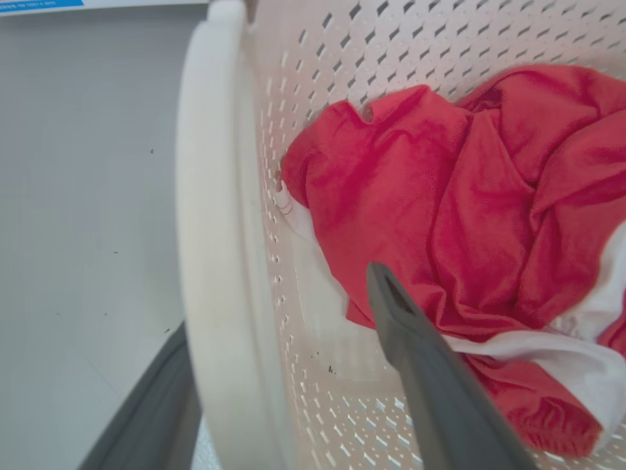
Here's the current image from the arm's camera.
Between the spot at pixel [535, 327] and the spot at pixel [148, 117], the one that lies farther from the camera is the spot at pixel [148, 117].
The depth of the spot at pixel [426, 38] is 15.6 centimetres.
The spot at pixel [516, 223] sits 17.0 centimetres from the camera.
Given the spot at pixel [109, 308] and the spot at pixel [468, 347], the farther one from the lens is the spot at pixel [109, 308].
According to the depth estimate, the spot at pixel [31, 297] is 18.5 centimetres from the camera.
